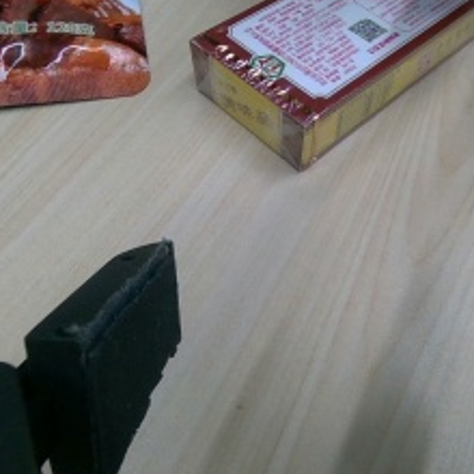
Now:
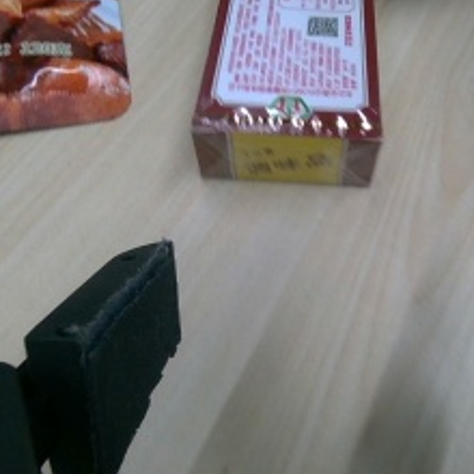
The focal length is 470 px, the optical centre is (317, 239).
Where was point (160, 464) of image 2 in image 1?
[180, 400]
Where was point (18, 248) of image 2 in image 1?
[46, 209]
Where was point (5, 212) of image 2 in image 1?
[34, 176]
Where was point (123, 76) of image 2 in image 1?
[143, 56]
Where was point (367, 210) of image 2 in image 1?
[370, 181]
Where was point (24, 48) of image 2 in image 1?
[50, 27]
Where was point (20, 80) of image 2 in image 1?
[47, 57]
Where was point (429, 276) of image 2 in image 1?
[427, 242]
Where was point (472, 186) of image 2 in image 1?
[468, 163]
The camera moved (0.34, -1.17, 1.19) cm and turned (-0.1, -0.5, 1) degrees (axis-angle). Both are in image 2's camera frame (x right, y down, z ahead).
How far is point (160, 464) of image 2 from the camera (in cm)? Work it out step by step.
Match in image 1: (180, 400)
Lens distortion: small
Without the rotation = (180, 400) rotated by (0.1, 0.5, -1) degrees = (187, 401)
Parallax in y = 401 - 464 = -63 px
Pixels from centre = 401 - 239 = 162 px
Depth = (focal length * move down - pixels from centre * move ahead) / parallax = (470 * (-1.17) - 162 * 1.19) / (-63) = (-549.9 - 192.78) / (-63) = -742.68 / (-63) = 11.8 cm
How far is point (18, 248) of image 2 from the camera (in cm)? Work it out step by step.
Match in image 1: (46, 209)
Lens distortion: small
Without the rotation = (46, 209) rotated by (0.1, 0.5, -1) degrees = (51, 213)
Parallax in y = 213 - 248 = -35 px
Pixels from centre = 213 - 239 = -26 px
Depth = (focal length * move down - pixels from centre * move ahead) / parallax = (470 * (-1.17) - (-26) * 1.19) / (-35) = (-549.9 - (-30.94)) / (-35) = -518.96 / (-35) = 14.8 cm
